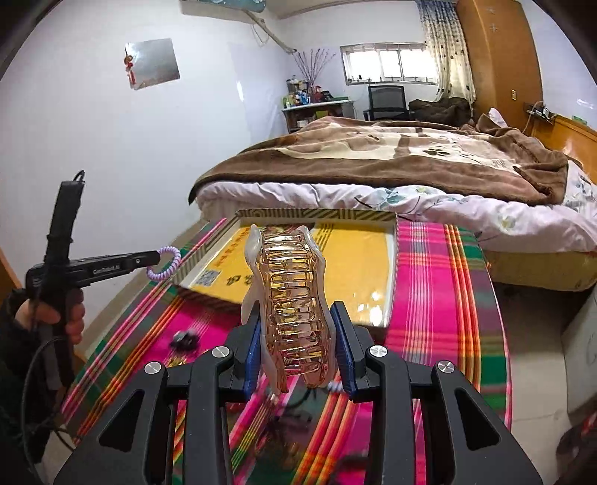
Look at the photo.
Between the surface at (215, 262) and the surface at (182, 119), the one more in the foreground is the surface at (215, 262).
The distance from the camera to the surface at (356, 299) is 28.0 cm.
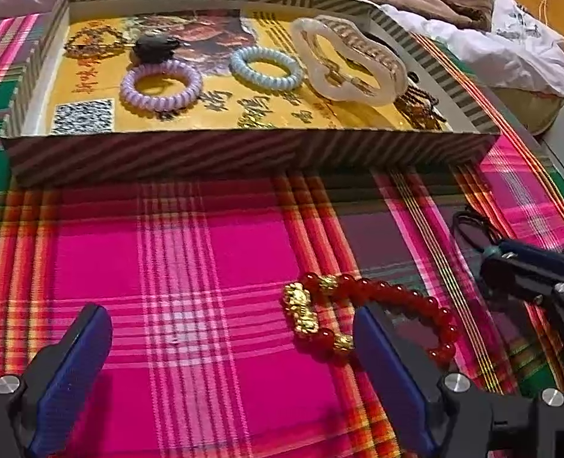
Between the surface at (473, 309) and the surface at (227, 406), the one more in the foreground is the surface at (227, 406).
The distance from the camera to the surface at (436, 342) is 16.5 cm.
